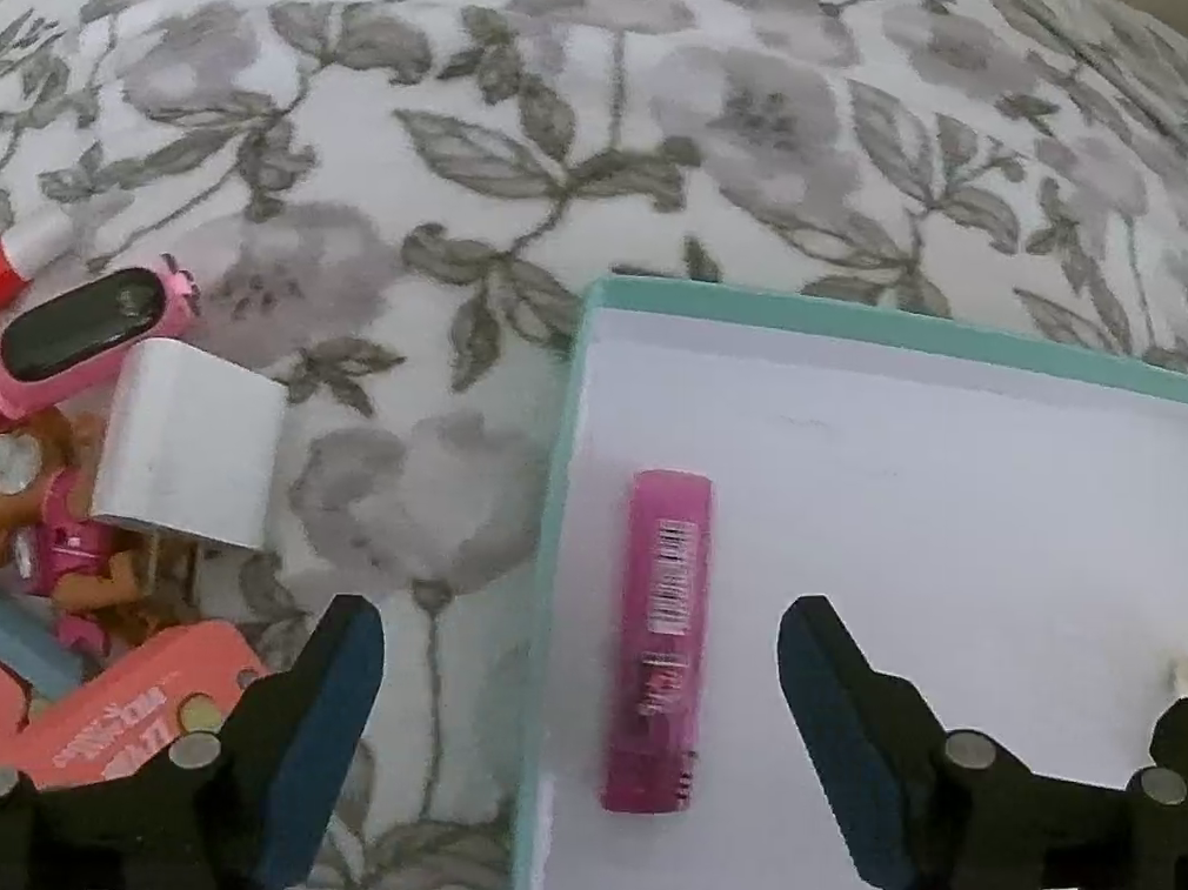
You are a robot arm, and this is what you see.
### Were the wrist camera rolled upside down about its lens axis, would the pink tube show up to the left or right of the white charger block near 189,462?
Left

### Which side of the white charger block near 189,462 is the midpoint between the pink tube and the white charger block near 189,462, right or left?
Right

### If y grows downward from the top of the photo, does the white charger block near 189,462 have a bigger y than the pink tube?
No

